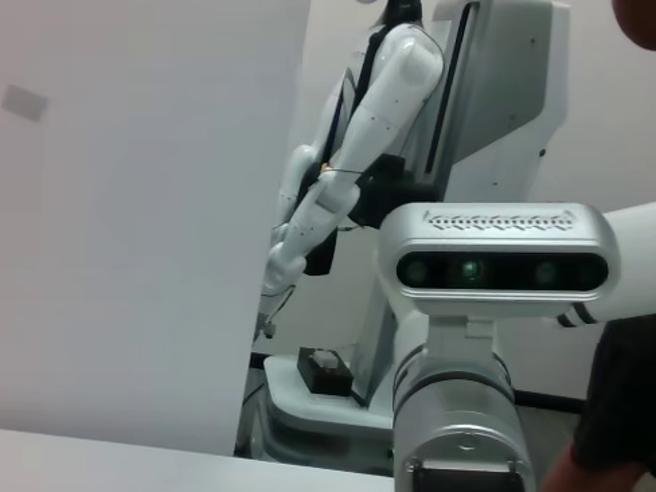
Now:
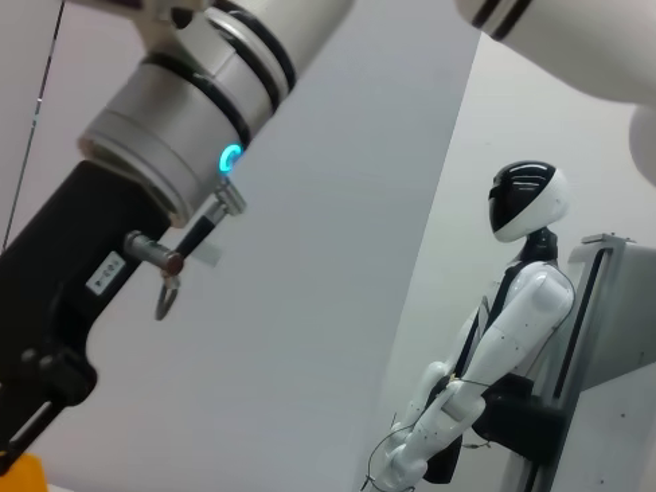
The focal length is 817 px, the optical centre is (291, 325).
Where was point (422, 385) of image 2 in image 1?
[291, 171]
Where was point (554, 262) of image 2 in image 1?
[419, 23]
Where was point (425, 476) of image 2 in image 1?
[305, 271]
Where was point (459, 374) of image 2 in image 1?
[329, 161]
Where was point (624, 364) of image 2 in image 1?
[494, 131]
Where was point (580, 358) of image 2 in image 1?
[450, 128]
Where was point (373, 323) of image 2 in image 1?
[253, 175]
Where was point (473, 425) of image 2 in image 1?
[349, 214]
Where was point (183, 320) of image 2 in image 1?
[13, 198]
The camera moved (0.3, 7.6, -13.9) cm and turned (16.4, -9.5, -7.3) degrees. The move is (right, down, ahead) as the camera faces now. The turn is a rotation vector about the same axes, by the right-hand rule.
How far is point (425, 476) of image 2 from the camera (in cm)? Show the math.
In image 1: (305, 271)
Lens distortion: small
Without the rotation = (305, 271) rotated by (-16.4, 9.5, 7.3) degrees = (436, 520)
Disparity in y = 520 − 476 = 44 px
Pixels from centre = 520 − 325 = 195 px
Depth = (focal length × move down − pixels from centre × move ahead) ÷ disparity = (817 × 7.6 − 195 × (-13.9)) ÷ 44 = (6209.2 − (-2710.5)) ÷ 44 = 8919.7 ÷ 44 = 202.7 cm
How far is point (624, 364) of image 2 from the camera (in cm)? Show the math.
In image 1: (494, 131)
Lens distortion: small
Without the rotation = (494, 131) rotated by (-16.4, 9.5, 7.3) degrees = (649, 401)
Disparity in y = 401 − 364 = 37 px
Pixels from centre = 401 − 325 = 76 px
Depth = (focal length × move down − pixels from centre × move ahead) ÷ disparity = (817 × 7.6 − 76 × (-13.9)) ÷ 37 = (6209.2 − (-1056.4)) ÷ 37 = 7265.6 ÷ 37 = 196.4 cm
